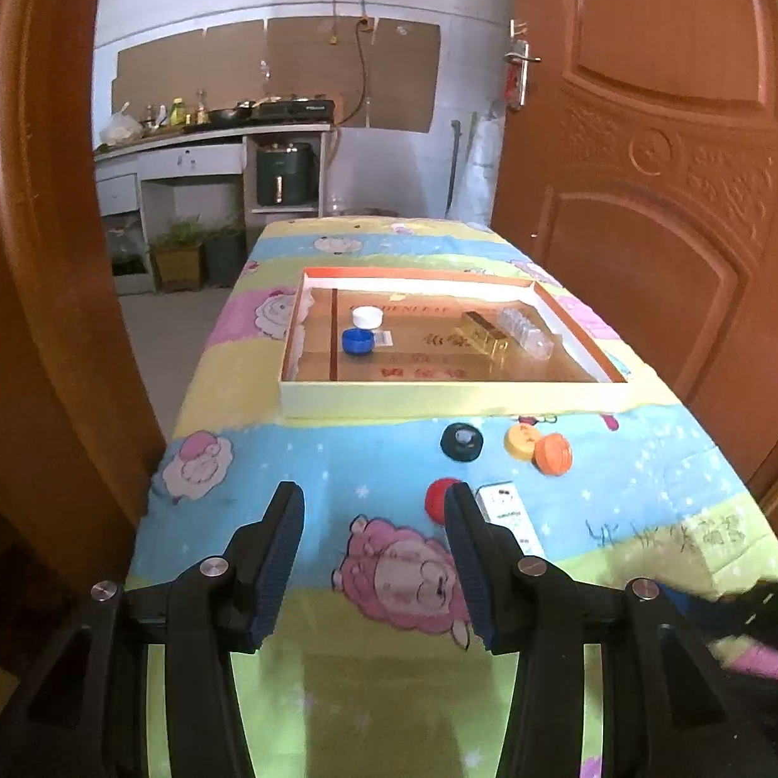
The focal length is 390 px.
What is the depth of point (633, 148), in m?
0.497
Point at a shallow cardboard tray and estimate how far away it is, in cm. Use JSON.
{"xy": [446, 394], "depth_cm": 28.3}
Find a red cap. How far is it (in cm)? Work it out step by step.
Pixel: (434, 495)
Endpoints: (430, 519), (447, 478)
Size in the image = sqrt((447 - 430)^2 + (519 - 478)^2) = 44 px
Physical size ≈ 2.7 cm
Depth = focal length * physical size / size in the image = 390 * 2.7 / 44 = 23.9 cm
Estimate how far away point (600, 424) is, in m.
0.299
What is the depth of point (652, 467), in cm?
26.5
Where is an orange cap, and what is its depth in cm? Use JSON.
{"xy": [553, 455], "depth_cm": 25.5}
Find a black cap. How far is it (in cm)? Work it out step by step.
Pixel: (461, 441)
Endpoints: (442, 435), (481, 449)
Size in the image = sqrt((481 - 442)^2 + (449 - 435)^2) = 41 px
Physical size ≈ 2.9 cm
Depth = focal length * physical size / size in the image = 390 * 2.9 / 41 = 27.6 cm
